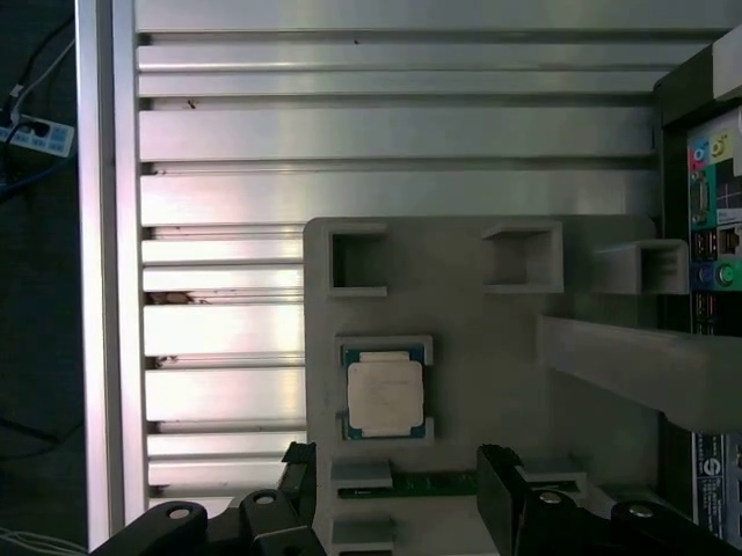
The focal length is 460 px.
Tell me how wide the grey holder block seen at (647, 265) is. 0.028 m
